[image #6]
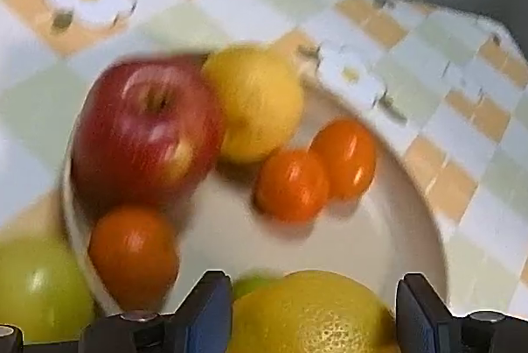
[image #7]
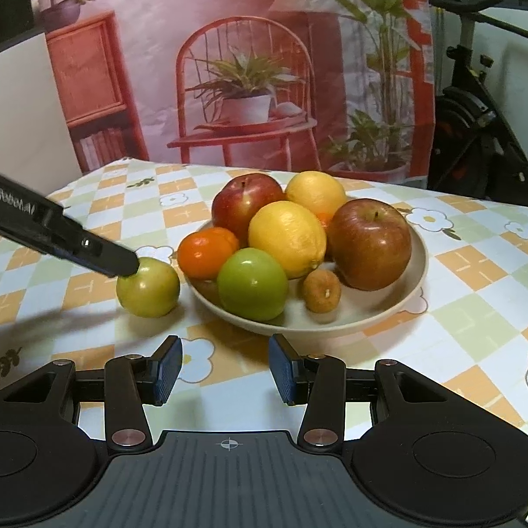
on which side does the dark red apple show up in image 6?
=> left
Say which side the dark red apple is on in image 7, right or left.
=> right
